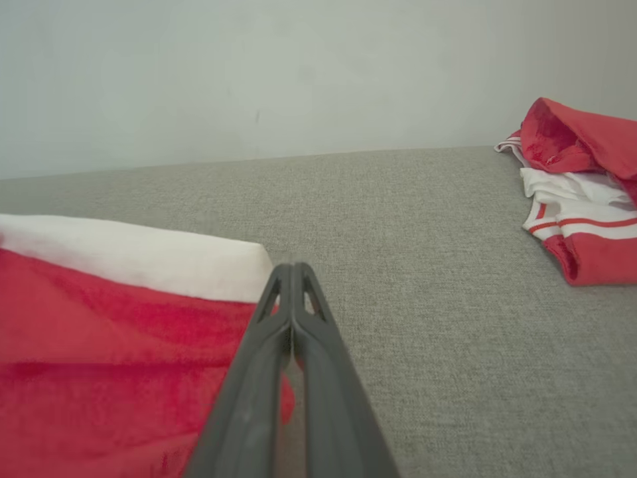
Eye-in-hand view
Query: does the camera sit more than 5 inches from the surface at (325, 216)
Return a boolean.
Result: true
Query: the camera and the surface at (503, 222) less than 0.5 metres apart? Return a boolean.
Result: true
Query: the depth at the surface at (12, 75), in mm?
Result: It's about 446 millimetres away.
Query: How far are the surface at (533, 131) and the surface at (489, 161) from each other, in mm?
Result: Approximately 42 millimetres.
